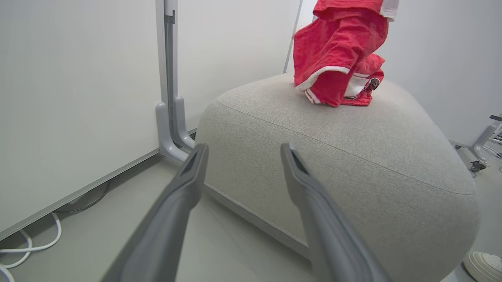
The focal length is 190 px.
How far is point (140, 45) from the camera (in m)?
0.48
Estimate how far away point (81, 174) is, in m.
0.46
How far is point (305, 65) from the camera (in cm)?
41.1
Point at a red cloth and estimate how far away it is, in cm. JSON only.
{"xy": [337, 42], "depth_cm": 35.6}
